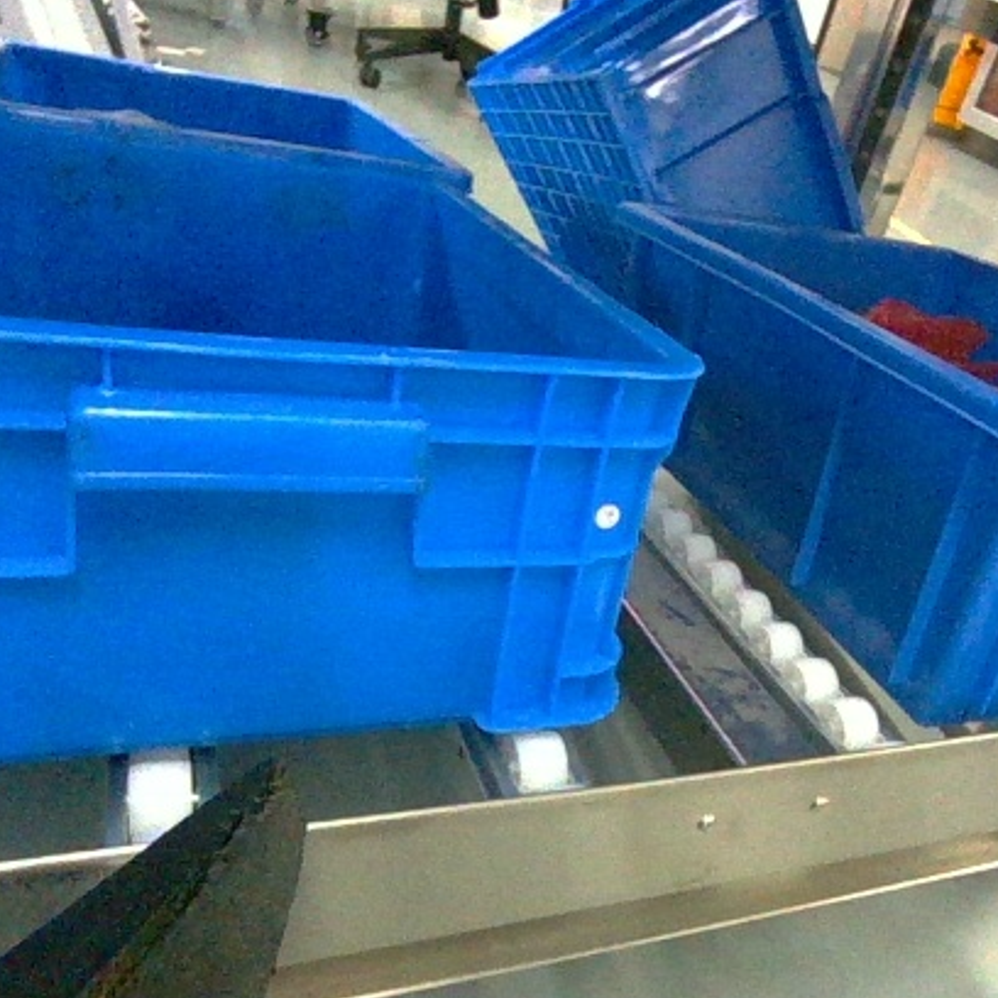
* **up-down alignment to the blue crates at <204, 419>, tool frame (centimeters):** down: 3.0
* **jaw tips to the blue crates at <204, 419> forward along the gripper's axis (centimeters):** 19.5
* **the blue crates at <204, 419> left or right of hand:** left
